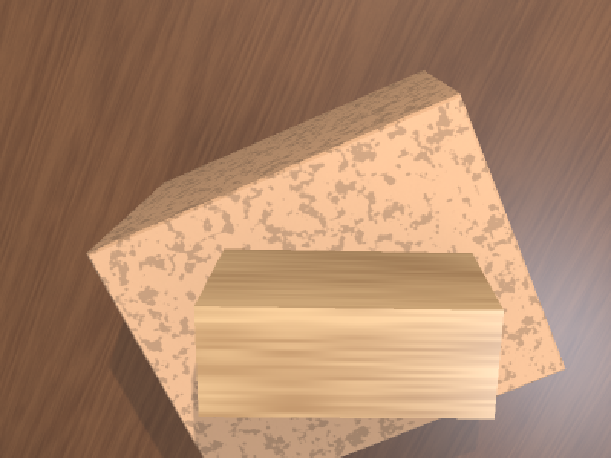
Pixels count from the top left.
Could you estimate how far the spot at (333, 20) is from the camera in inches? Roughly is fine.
11 inches.
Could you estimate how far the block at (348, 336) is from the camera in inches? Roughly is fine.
7 inches.
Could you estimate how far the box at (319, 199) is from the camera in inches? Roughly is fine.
8 inches.
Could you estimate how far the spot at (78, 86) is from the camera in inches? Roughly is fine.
11 inches.
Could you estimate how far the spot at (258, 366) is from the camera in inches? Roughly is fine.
7 inches.
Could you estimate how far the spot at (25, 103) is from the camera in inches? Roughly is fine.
12 inches.
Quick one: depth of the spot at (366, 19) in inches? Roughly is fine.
11 inches.
